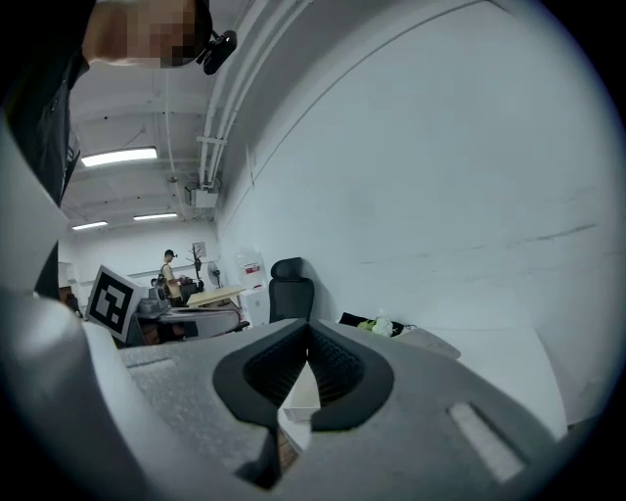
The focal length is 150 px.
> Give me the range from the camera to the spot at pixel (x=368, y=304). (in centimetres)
Approx. 70.6 centimetres
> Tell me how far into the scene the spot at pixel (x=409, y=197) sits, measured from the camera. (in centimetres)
Approx. 50.7 centimetres
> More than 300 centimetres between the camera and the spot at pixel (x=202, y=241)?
Yes
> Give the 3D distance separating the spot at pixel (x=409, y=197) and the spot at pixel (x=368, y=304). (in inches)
Approx. 21.4 inches
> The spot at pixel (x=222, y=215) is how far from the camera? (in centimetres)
Approx. 364.0 centimetres
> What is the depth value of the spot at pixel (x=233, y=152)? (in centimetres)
Approx. 235.1 centimetres
